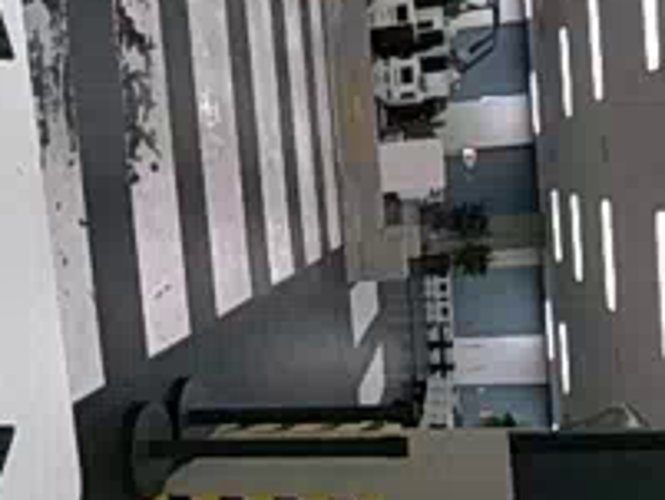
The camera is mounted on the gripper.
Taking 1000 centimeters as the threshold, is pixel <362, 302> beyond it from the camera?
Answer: Nope.
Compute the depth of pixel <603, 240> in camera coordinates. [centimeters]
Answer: About 862.6 centimeters.
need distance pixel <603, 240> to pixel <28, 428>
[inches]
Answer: About 343.6 inches.
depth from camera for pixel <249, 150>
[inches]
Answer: About 152.4 inches.
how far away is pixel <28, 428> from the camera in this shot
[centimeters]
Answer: About 57.5 centimeters.
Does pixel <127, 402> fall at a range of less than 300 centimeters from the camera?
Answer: Yep.
